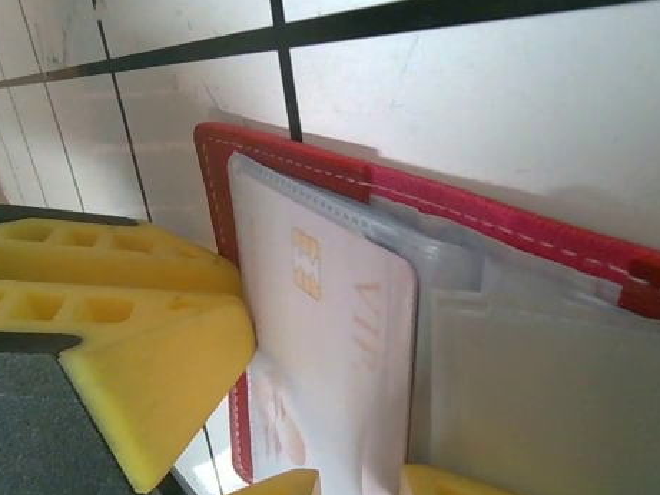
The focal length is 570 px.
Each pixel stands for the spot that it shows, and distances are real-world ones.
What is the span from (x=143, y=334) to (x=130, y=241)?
0.04 metres

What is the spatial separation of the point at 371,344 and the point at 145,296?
2.02 inches

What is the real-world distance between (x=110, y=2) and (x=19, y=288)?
0.09 meters

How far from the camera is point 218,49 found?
120 mm

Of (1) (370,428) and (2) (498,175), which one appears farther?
(1) (370,428)

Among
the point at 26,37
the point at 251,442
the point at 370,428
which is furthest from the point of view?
the point at 26,37

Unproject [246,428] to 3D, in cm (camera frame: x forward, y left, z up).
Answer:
(15.1, 2.2, -4.9)

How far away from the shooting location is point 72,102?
22.9 cm

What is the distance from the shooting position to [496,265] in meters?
0.07

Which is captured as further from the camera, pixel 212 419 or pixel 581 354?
pixel 212 419

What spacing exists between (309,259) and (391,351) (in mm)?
24

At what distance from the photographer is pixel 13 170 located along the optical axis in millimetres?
431

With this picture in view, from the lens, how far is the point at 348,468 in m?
0.10

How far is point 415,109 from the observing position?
0.08 m

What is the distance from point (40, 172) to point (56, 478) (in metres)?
0.28

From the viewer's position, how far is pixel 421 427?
3.42 inches

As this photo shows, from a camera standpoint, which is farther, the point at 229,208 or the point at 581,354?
the point at 229,208

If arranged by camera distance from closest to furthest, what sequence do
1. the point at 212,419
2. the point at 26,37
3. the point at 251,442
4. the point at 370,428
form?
1. the point at 370,428
2. the point at 251,442
3. the point at 212,419
4. the point at 26,37

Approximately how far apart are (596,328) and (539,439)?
0.02 m

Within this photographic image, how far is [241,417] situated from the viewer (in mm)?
154

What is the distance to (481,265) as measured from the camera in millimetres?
73

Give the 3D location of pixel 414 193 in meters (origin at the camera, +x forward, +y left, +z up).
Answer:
(0.081, -0.012, 0.008)

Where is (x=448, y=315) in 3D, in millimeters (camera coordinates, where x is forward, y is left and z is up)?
(77, -16, -9)
